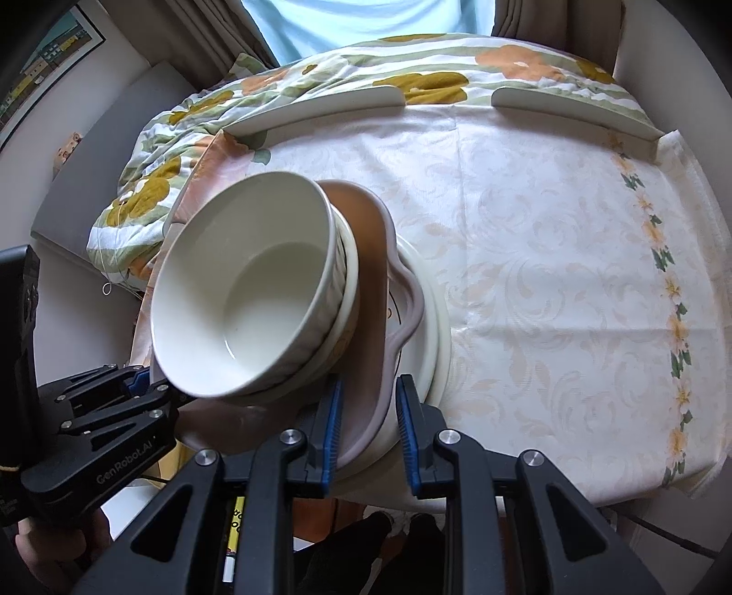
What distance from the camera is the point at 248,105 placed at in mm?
565

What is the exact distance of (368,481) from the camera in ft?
0.544

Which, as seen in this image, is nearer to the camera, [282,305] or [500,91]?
[282,305]

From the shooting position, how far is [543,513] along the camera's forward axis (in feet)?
0.152

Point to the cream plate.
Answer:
(435,330)

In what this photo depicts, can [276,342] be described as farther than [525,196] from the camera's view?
No

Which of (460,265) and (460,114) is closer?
(460,265)

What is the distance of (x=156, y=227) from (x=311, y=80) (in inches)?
20.89

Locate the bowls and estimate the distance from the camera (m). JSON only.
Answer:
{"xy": [247, 293], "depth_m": 0.160}

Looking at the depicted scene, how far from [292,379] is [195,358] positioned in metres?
0.061

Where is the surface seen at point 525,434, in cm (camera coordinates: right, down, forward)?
(10.4, 7.9, 14.8)

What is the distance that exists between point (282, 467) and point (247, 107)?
83.3 centimetres

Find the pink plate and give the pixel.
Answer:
(371, 284)

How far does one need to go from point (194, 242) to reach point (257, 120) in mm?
299

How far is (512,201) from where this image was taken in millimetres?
202

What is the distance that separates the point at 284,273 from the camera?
0.154 m

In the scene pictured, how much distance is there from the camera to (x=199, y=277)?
0.146 metres

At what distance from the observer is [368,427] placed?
10.3 centimetres

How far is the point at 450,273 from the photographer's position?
19.9 cm

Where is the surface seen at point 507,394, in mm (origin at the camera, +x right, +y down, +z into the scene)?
(92, 53, 161)
